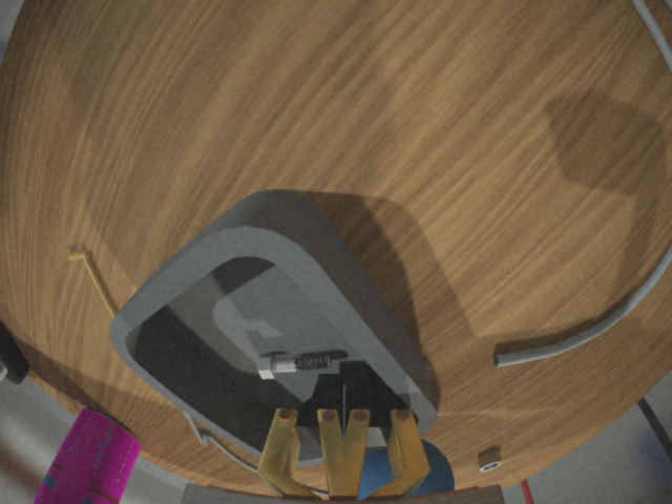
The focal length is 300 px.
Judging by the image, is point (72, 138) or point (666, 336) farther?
point (666, 336)

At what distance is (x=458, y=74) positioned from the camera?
0.07m

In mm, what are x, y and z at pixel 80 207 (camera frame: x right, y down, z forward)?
(-107, -19, 93)

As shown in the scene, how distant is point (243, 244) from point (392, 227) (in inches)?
1.96

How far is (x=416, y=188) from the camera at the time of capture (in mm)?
90

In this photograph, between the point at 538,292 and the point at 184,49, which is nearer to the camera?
the point at 184,49

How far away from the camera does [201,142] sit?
83 millimetres

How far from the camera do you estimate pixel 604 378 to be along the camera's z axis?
0.15 m

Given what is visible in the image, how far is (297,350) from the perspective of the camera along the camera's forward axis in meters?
0.12

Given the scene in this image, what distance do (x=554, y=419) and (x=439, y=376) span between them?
0.15m

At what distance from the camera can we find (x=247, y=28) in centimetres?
6.7

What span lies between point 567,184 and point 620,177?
3.3 cm

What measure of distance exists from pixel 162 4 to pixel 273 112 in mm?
56

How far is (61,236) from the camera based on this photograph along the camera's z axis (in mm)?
99

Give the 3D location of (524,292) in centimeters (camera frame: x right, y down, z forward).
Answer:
(7.9, 1.7, 10.8)

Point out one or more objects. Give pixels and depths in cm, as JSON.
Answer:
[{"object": "hex key", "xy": [95, 277], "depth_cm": 10.6}, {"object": "can", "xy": [92, 460], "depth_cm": 13.5}, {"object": "tray", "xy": [266, 318], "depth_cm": 11.1}, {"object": "nut", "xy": [488, 460], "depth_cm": 17.7}, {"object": "bolt", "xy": [295, 363], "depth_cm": 11.4}]

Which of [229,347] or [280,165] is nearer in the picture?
[280,165]

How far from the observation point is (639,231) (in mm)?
93
